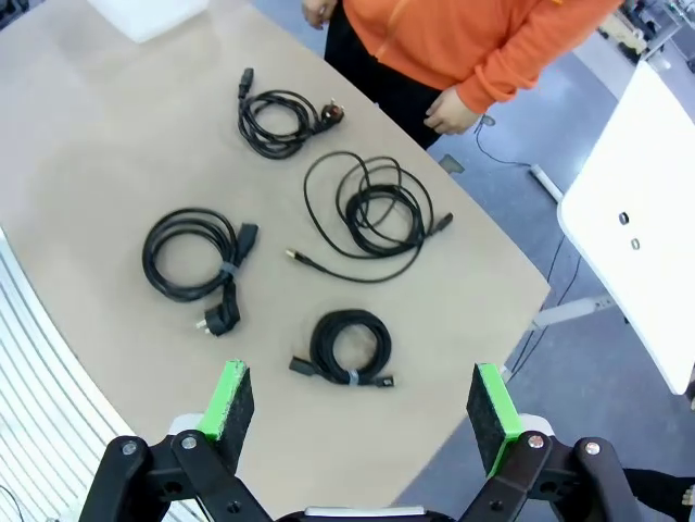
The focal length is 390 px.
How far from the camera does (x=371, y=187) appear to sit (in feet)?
1.890

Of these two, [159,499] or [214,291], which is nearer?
[159,499]

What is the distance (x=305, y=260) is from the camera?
0.521 m

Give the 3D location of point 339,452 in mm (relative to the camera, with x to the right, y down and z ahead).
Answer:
(-12, 234, 468)

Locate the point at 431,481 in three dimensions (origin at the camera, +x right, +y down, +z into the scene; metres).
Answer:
(0.321, 0.815, 1.348)

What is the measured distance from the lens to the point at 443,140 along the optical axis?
5.907 ft

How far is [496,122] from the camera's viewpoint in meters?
1.940

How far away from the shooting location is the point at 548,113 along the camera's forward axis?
211.6 cm

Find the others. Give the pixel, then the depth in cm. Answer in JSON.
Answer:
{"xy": [190, 256], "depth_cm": 49.2}

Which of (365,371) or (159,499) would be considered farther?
(365,371)

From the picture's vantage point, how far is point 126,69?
0.543m

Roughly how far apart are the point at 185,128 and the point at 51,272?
0.955ft

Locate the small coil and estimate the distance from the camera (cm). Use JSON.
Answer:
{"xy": [351, 349], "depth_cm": 51.1}

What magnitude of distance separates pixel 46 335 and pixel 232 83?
0.481m

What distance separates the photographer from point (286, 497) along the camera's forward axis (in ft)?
1.428

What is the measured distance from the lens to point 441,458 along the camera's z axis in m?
1.385

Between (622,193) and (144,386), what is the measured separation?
103.5 centimetres

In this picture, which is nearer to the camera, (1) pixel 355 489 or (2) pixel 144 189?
(1) pixel 355 489

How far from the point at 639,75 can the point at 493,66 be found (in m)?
1.046
